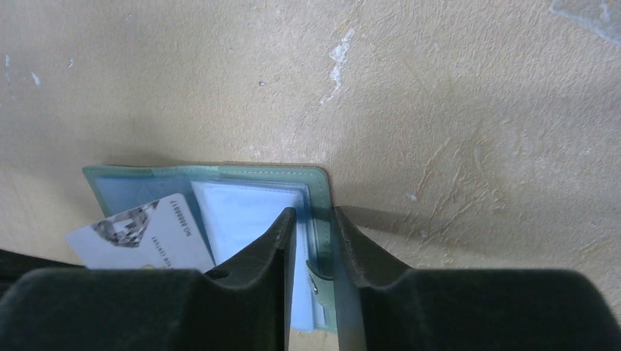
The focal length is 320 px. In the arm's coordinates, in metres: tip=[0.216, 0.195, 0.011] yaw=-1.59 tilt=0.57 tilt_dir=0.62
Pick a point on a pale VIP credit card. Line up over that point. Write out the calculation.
Pale VIP credit card: pixel (145, 238)
Spot straight below the gripper: (315, 209)
Offset right in the picture ≈ -0.082 m
Offset up in the picture ≈ -0.018 m
Picture right, in the arm's axes = (cos(yaw), sin(yaw)) = (cos(-1.59), sin(-1.59)) = (-0.019, -1.000)
Picture up, in the arm's axes = (-sin(yaw), cos(yaw)) = (1.000, -0.019)
Move = offset right * picture right + offset up * picture up = -0.082 * (-0.019, -1.000) + (-0.018) * (1.000, -0.019) = (-0.016, 0.082) m
Target = tip + move = (0.216, 0.195) + (-0.016, 0.082) = (0.200, 0.277) m
Distance to move = sqrt((-0.016)^2 + 0.082^2) = 0.084 m
Lined up before the move (within 0.02 m)? 0.084 >= 0.02, so no
